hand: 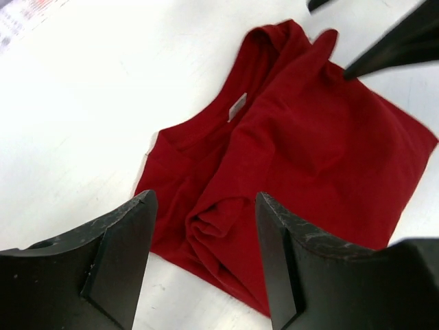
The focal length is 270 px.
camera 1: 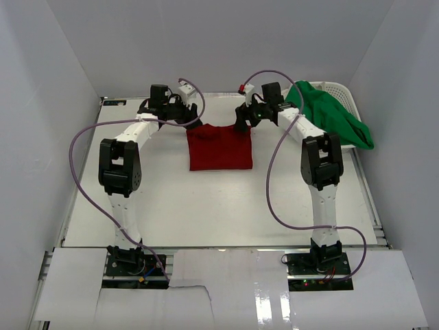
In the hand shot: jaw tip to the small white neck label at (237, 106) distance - 14.2 cm.
